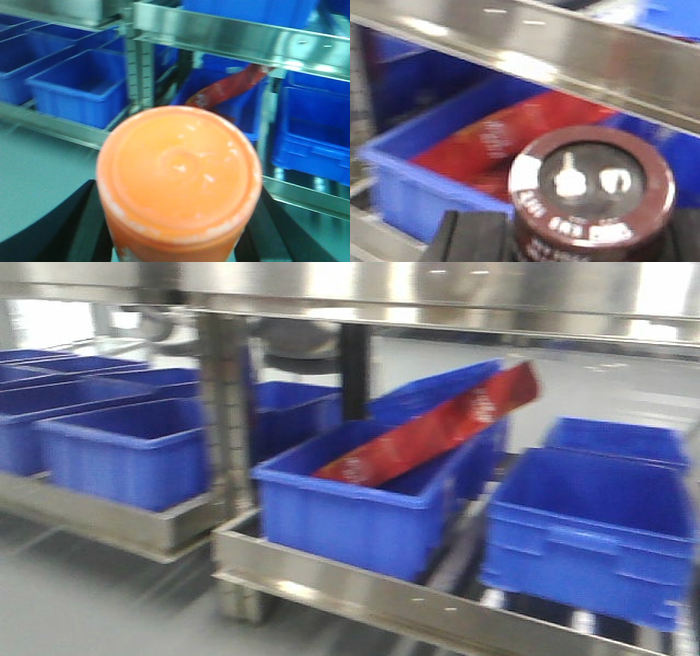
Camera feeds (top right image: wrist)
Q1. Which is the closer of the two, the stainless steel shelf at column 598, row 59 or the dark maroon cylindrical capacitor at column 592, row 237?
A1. The dark maroon cylindrical capacitor.

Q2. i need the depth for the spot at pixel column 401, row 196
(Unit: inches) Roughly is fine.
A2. ~45 in.

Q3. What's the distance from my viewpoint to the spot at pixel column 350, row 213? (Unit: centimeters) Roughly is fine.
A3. ~132 cm.

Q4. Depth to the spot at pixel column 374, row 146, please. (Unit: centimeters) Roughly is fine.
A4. ~116 cm.

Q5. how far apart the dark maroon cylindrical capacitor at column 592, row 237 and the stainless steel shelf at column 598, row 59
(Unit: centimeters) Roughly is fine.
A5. ~58 cm.

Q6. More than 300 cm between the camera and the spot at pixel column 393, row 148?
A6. No.

